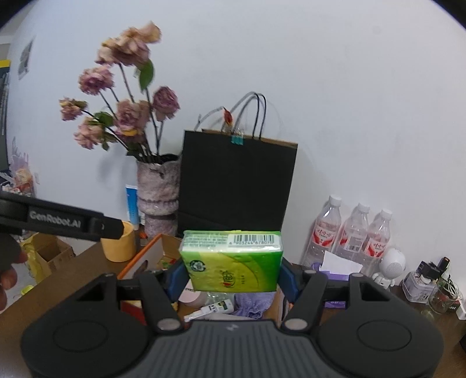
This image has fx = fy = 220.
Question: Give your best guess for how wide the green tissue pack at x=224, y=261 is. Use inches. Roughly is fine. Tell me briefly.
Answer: Probably around 2 inches.

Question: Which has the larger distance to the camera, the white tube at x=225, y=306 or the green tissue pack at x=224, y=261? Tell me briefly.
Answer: Probably the white tube.

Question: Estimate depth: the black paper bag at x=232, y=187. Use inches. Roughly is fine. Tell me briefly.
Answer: About 18 inches from the camera.

